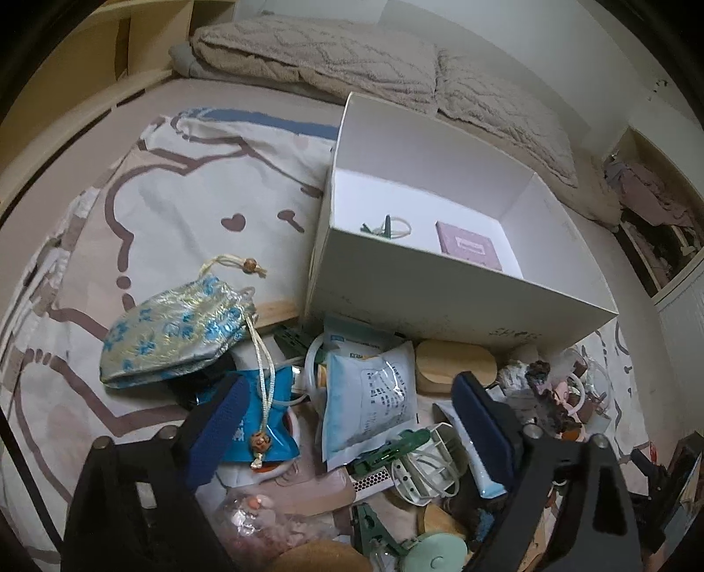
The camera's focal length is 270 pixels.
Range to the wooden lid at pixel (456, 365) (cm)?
20.5

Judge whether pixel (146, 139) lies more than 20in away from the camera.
no

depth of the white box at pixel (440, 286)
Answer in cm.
14.9

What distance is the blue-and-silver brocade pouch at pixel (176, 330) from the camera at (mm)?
133

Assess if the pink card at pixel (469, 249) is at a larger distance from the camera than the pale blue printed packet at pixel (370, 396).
yes

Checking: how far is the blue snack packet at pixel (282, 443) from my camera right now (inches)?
4.9

